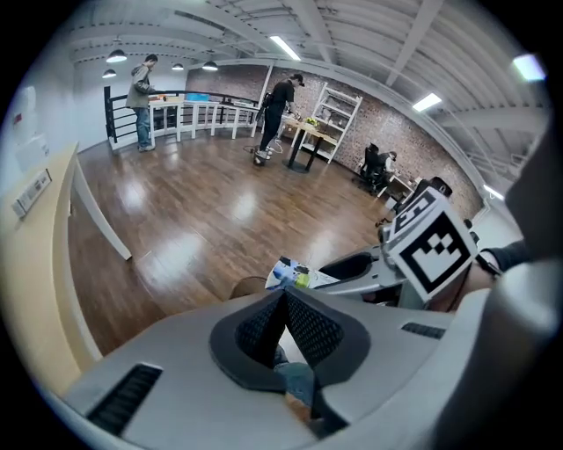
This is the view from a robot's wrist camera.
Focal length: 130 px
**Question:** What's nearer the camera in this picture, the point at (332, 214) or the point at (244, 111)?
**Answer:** The point at (332, 214)

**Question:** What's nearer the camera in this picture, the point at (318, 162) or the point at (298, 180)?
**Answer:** The point at (298, 180)

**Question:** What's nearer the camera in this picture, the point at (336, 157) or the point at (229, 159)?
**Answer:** The point at (229, 159)

